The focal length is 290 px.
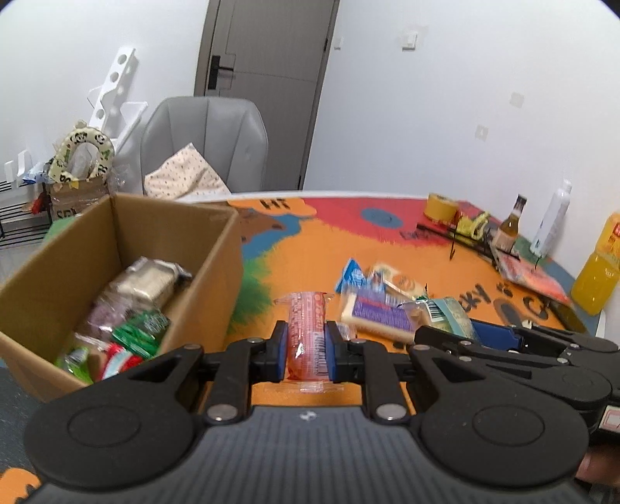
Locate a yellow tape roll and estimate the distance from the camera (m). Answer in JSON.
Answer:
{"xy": [442, 207], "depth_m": 0.628}

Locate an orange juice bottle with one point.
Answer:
[597,271]

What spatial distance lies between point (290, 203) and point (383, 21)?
1429 millimetres

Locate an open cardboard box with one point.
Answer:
(217, 240)

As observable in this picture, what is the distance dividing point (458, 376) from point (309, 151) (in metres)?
2.21

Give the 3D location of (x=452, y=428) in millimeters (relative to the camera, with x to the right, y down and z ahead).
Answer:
(32, 37, 49)

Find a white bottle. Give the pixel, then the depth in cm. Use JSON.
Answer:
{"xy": [552, 221], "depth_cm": 58.3}

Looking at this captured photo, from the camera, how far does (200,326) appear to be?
0.18m

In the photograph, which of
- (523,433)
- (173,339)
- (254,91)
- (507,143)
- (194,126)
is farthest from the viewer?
(254,91)

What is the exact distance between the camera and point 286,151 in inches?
81.02

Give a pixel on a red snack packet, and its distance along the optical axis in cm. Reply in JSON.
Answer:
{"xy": [305, 310], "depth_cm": 15.6}

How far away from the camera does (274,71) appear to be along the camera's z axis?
165.7cm

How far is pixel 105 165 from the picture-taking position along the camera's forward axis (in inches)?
49.17

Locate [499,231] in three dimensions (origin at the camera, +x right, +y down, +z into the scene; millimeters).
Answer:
(452, -65, 566)

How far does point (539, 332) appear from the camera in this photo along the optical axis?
0.15m

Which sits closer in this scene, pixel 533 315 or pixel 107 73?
pixel 533 315

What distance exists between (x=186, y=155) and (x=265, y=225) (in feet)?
2.17

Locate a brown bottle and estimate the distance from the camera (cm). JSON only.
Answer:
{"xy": [511, 229], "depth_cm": 54.1}

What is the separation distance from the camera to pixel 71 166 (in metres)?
1.16

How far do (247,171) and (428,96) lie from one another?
2.817 feet

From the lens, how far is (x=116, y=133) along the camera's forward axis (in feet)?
4.57

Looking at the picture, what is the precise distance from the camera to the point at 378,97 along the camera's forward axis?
1345 millimetres

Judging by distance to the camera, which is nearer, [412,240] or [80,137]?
[412,240]
